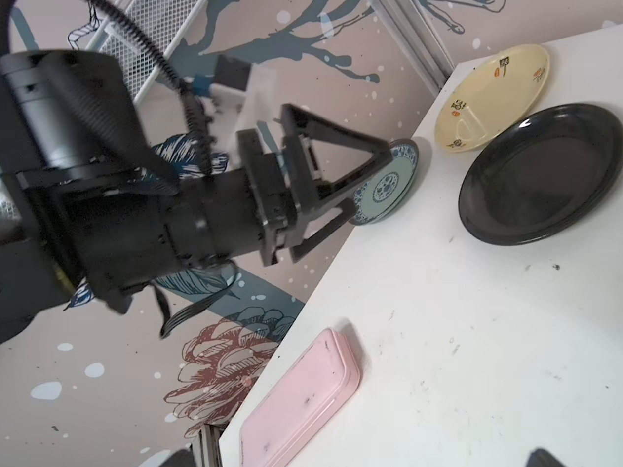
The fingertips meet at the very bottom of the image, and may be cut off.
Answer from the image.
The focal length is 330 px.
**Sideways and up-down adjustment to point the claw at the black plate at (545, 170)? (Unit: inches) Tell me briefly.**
That's 7.3 inches right and 1.1 inches up.

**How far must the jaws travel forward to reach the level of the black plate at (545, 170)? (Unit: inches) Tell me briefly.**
Estimated 10.7 inches.

